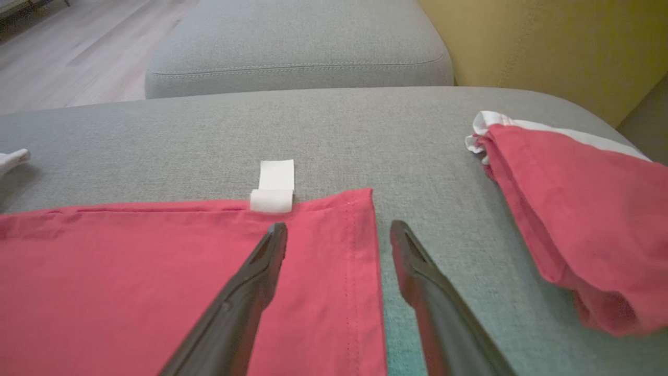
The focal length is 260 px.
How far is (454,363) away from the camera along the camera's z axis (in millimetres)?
58

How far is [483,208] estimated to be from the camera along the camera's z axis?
0.175m

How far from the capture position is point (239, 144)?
8.43 inches

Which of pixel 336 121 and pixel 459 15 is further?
pixel 459 15

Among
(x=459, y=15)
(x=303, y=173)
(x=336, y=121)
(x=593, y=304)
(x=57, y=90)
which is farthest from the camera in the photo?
(x=57, y=90)

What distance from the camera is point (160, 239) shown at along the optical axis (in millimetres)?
153

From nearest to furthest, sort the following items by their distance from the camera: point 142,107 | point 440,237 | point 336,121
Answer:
1. point 440,237
2. point 336,121
3. point 142,107

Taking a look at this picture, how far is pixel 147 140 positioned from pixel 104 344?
0.171 m

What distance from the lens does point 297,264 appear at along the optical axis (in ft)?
0.477

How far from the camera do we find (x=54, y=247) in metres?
0.151

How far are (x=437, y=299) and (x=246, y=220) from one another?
122mm

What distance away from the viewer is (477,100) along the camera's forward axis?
0.278 meters

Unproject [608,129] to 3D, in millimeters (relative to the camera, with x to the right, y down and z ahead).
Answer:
(302, -87, 268)

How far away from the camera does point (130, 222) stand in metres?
0.161

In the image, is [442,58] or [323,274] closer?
[323,274]

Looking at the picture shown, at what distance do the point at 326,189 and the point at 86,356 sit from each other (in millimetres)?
155

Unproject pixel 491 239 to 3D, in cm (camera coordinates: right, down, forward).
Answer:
(9.9, 2.0, 16.0)

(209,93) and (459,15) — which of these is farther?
(459,15)

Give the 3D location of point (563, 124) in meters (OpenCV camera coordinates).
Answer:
(0.234, -0.086, 0.253)

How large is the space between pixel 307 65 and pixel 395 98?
0.658 feet

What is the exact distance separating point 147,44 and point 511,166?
1.814m

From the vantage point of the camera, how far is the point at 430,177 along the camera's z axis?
0.192 metres

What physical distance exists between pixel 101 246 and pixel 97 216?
0.086 ft
